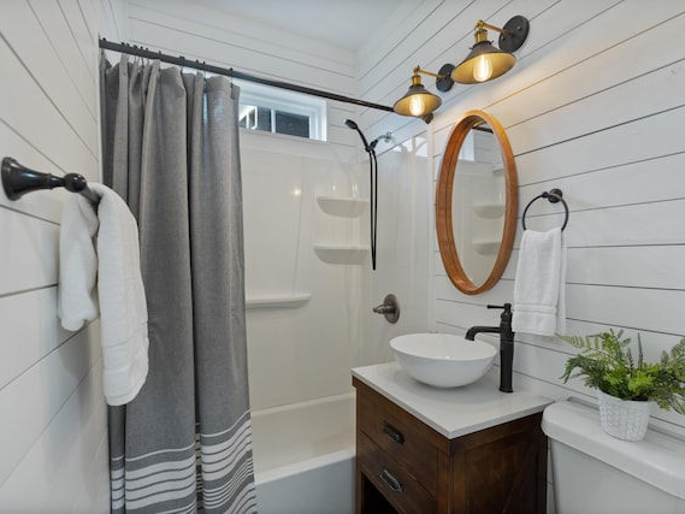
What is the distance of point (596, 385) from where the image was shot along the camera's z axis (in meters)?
0.83

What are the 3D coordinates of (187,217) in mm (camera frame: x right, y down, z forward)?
(-580, -148, 1262)

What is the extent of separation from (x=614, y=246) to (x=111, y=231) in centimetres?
127

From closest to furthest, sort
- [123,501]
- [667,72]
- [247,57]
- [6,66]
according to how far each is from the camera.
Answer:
[6,66] < [667,72] < [123,501] < [247,57]

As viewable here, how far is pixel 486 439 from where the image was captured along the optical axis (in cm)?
97

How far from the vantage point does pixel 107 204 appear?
70 centimetres

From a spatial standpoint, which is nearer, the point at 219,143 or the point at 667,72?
the point at 667,72

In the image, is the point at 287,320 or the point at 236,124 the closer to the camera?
the point at 236,124

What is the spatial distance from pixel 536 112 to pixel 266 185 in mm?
1475

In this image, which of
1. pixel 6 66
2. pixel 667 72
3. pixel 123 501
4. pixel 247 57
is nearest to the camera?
pixel 6 66

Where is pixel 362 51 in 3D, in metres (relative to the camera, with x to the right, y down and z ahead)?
(0.14, -1.38, 2.24)

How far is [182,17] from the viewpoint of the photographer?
189cm

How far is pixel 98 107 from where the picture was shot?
3.84 ft

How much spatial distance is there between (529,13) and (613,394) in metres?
1.25

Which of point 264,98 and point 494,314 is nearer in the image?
point 494,314

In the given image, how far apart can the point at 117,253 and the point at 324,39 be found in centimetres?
208

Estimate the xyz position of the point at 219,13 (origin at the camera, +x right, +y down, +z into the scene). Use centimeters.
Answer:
(-71, -142, 196)

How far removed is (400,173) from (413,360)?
44.6 inches

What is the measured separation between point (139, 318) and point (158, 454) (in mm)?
681

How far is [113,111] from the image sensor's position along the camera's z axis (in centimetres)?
126

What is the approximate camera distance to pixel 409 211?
1.81m

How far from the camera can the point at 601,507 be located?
793 mm

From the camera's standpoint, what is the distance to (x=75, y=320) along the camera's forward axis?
685 millimetres
